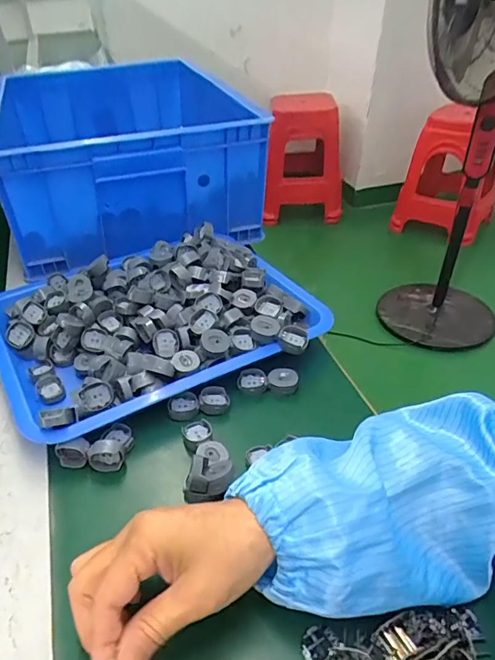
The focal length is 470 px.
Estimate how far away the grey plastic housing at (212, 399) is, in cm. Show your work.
Endpoints: (198, 401), (230, 401)
Actual span: about 3.0 cm
Apparent span = 230 - 198 = 32 px
Depth = focal length * actual span / apparent span = 470 * 3.0 / 32 = 44.1 cm
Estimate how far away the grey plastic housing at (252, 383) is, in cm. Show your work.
Endpoints: (236, 381), (267, 381)
Actual span: about 3.1 cm
Apparent span = 267 - 236 = 31 px
Depth = focal length * actual span / apparent span = 470 * 3.1 / 31 = 47.0 cm
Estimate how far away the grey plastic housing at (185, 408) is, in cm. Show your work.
Endpoints: (167, 406), (199, 406)
Actual span: about 3.0 cm
Apparent span = 199 - 167 = 32 px
Depth = focal length * actual span / apparent span = 470 * 3.0 / 32 = 44.1 cm
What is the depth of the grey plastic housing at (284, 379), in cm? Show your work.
Endpoints: (267, 381), (299, 381)
Actual span: about 3.2 cm
Apparent span = 299 - 267 = 32 px
Depth = focal length * actual span / apparent span = 470 * 3.2 / 32 = 47.0 cm
